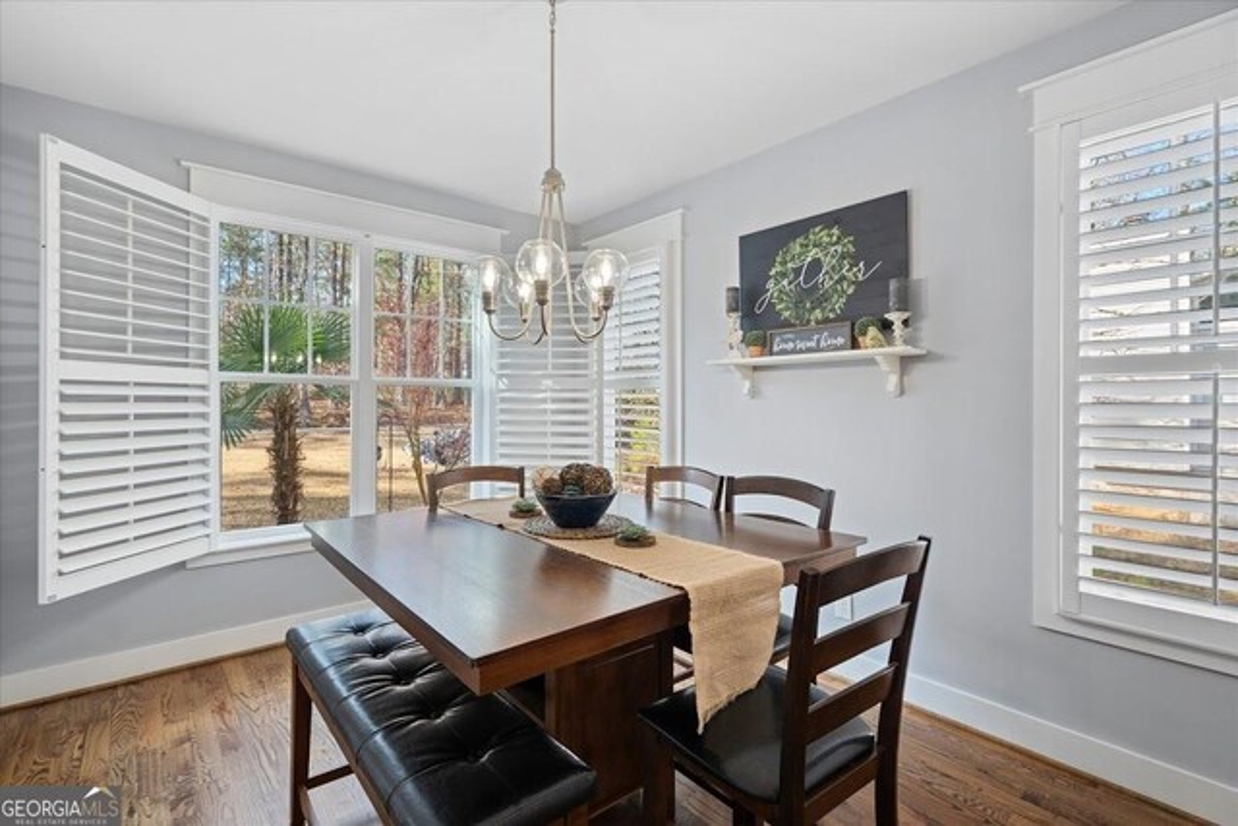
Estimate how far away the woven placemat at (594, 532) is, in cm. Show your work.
Edge pixels: (522, 525), (636, 524)
Physical size ≈ 37.6 cm
Size in the image = √((636 − 522)² + (525 − 524)²) = 114 px
Focal length ≈ 590 px
Distance = focal length × physical size / size in the image = 590 × 37.6 / 114 = 194.6 cm
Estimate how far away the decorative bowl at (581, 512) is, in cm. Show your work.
Edge pixels: (537, 498), (615, 495)
Physical size ≈ 25.3 cm
Size in the image = √((615 − 537)² + (498 − 495)²) = 78 px
Distance = focal length × physical size / size in the image = 590 × 25.3 / 78 = 191.4 cm
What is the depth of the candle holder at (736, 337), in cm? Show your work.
Edge pixels: (734, 312), (736, 357)
Physical size ≈ 23.4 cm
Size in the image = √((736 − 734)² + (357 − 312)²) = 45 px
Distance = focal length × physical size / size in the image = 590 × 23.4 / 45 = 306.8 cm
